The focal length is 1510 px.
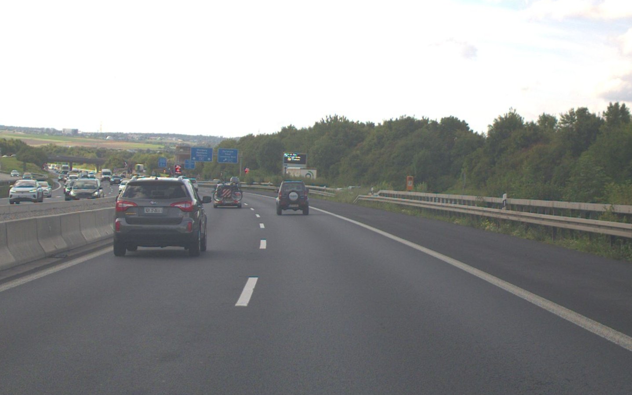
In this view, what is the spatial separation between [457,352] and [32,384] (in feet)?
13.3

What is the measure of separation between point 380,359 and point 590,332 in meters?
3.44

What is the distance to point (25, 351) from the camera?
13.8 meters

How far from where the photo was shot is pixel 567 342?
14.9 meters

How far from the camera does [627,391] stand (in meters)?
11.3

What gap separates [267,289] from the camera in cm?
2189

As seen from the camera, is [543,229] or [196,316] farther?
[543,229]

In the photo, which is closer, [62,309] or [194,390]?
[194,390]

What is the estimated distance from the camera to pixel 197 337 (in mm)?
15005

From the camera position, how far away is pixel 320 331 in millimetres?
15850

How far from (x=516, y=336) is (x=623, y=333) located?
49.7 inches

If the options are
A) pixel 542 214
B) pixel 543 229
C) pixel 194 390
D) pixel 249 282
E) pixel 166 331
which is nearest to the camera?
pixel 194 390

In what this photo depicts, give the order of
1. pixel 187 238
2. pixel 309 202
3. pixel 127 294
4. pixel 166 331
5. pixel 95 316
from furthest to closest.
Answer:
pixel 309 202 > pixel 187 238 > pixel 127 294 > pixel 95 316 > pixel 166 331

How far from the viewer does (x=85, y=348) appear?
45.9 feet

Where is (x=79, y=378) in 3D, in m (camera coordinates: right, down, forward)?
(-1.86, 1.41, 11.81)

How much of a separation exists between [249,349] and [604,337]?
3.72m

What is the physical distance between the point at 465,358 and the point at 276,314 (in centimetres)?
475

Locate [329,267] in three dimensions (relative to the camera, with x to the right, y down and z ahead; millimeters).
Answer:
(251, 1277, 27626)

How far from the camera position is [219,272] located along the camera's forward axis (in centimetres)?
2599

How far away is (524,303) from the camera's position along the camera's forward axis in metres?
19.4

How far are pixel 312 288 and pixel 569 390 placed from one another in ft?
36.7

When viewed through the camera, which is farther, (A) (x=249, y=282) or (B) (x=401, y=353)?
(A) (x=249, y=282)

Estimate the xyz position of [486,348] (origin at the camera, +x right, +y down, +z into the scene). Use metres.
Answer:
(1.60, 1.41, 14.17)
